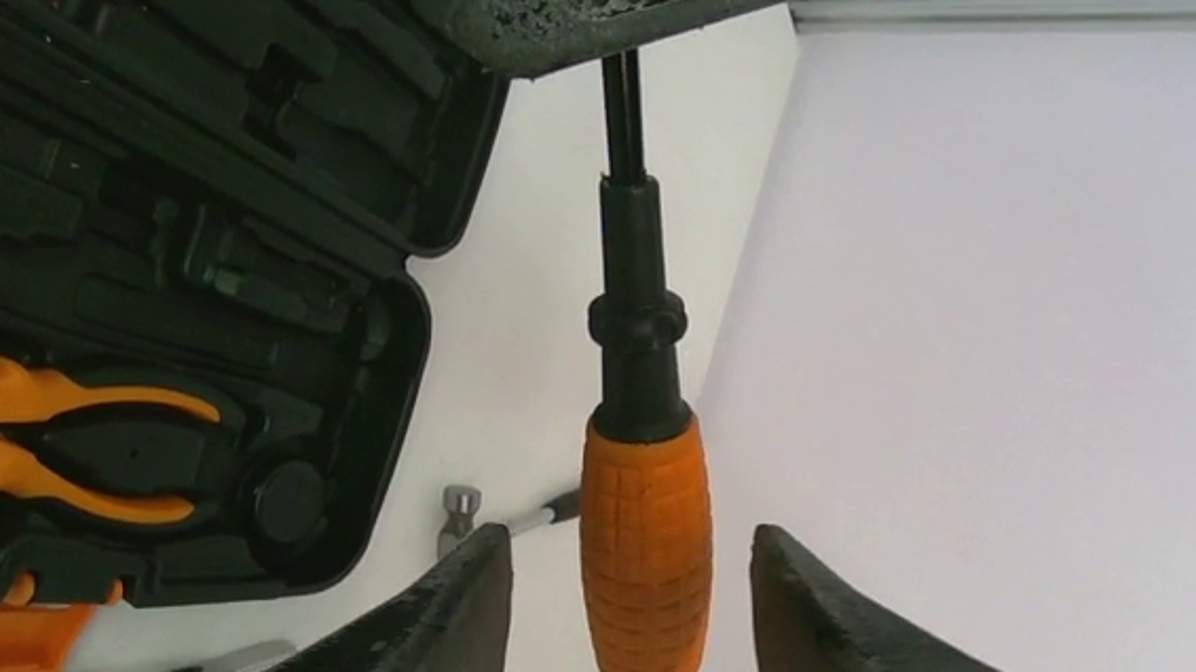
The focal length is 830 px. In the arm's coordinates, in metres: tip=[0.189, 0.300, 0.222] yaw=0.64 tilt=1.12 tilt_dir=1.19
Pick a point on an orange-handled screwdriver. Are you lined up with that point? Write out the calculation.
Orange-handled screwdriver: pixel (645, 523)
Where the gripper would land if it went straight down: (630, 540)
Gap right in the image ≈ -0.001 m
Gap up in the image ≈ 0.005 m
Image right, in the arm's axes = (cos(yaw), sin(yaw)) = (cos(0.64), sin(0.64)) = (0.802, 0.597)
Image up, in the arm's axes = (-sin(yaw), cos(yaw)) = (-0.597, 0.802)
Move = gap right × image right + gap up × image up = -0.001 × (0.802, 0.597) + 0.005 × (-0.597, 0.802) = (-0.004, 0.003) m
Goal = tip + move = (0.189, 0.300) + (-0.004, 0.003) = (0.185, 0.303) m
Distance to move = √((-0.004)² + 0.003²) = 0.005 m
Lined up (within 0.02 m)? 0.005 < 0.02, so yes
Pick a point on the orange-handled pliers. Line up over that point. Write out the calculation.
Orange-handled pliers: pixel (3, 394)
Where the gripper would land if it went straight down: (630, 540)
Gap right in the image ≈ -0.009 m
Gap up in the image ≈ -0.004 m
Image right, in the arm's axes = (cos(yaw), sin(yaw)) = (cos(0.64), sin(0.64)) = (0.802, 0.597)
Image up, in the arm's axes = (-sin(yaw), cos(yaw)) = (-0.597, 0.802)
Move = gap right × image right + gap up × image up = -0.009 × (0.802, 0.597) + (-0.004) × (-0.597, 0.802) = (-0.005, -0.009) m
Goal = tip + move = (0.189, 0.300) + (-0.005, -0.009) = (0.184, 0.291) m
Distance to move = √((-0.005)² + (-0.009)²) = 0.010 m
Lined up to begin with (within 0.02 m)? 0.010 < 0.02, so yes
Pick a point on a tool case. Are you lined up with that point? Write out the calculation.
Tool case: pixel (218, 136)
Where the gripper would land if it went straight down: (630, 540)
Gap right in the image ≈ 0.070 m (measured in the arm's xy plane; from this camera angle, the point appears left of the landing spot)
Gap up in the image ≈ 0.061 m
Image right, in the arm's axes = (cos(yaw), sin(yaw)) = (cos(0.64), sin(0.64)) = (0.802, 0.597)
Image up, in the arm's axes = (-sin(yaw), cos(yaw)) = (-0.597, 0.802)
Move = gap right × image right + gap up × image up = 0.070 × (0.802, 0.597) + 0.061 × (-0.597, 0.802) = (0.020, 0.091) m
Goal = tip + move = (0.189, 0.300) + (0.020, 0.091) = (0.209, 0.391) m
Distance to move = √(0.020² + 0.091²) = 0.093 m
Lined up (within 0.02 m)? 0.093 ≥ 0.02, so no
